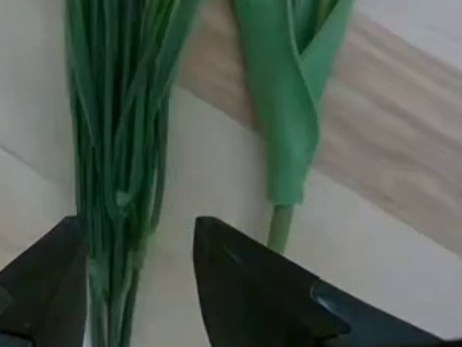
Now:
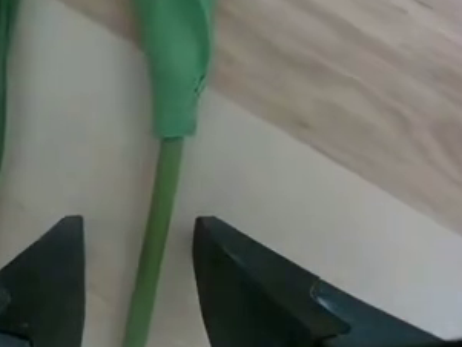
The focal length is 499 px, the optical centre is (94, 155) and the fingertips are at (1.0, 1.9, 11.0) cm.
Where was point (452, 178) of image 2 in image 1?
out of view
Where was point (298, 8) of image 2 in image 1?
[387, 111]
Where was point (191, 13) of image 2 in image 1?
[305, 112]
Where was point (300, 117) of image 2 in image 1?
[386, 194]
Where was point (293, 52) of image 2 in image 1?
[383, 145]
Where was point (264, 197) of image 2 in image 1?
[356, 256]
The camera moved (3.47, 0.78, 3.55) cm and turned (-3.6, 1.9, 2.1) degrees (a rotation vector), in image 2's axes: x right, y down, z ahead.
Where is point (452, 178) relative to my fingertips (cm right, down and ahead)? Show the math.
Same point in image 1: out of view, so can't triangulate
Depth by eye: about 11.2 cm
Right of the camera = (x - centre x) * depth / focal length = (452 - 94) * 11.2 / 499 = 8.0 cm
Down from the camera = (y - centre y) * depth / focal length = (178 - 155) * 11.2 / 499 = 0.5 cm
Offset = (right, down, depth) - fingertips = (8.0, 0.5, 11.2) - (1.0, 1.9, 11.0) = (7.0, -1.4, 0.2) cm
Would closing now pinch that exact spot? no
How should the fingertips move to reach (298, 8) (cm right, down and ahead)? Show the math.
Same point in image 1: (387, 111)
Lens distortion: small
With the camera's turn undone = (387, 111) rotated by (3.6, -1.9, -2.1) degrees = (365, 70)
Shift in x = 365 - 298 = 67 px
Pixels from centre = 365 - 94 = 271 px
Depth = (focal length * move right - pixels from centre * move ahead) / shift = (499 * 3.47 - 271 * 3.55) / 67 = (1731.53 - 962.05) / 67 = 769.48 / 67 = 11.5 cm
Right of the camera = (x - centre x) * depth / focal length = (298 - 94) * 11.5 / 499 = 4.7 cm
Down from the camera = (y - centre y) * depth / focal length = (8 - 155) * 11.5 / 499 = -3.4 cm
Offset = (right, down, depth) - fingertips = (4.7, -3.4, 11.5) - (1.0, 1.9, 11.0) = (3.7, -5.3, 0.5) cm
Would closing now pinch that exact spot? no
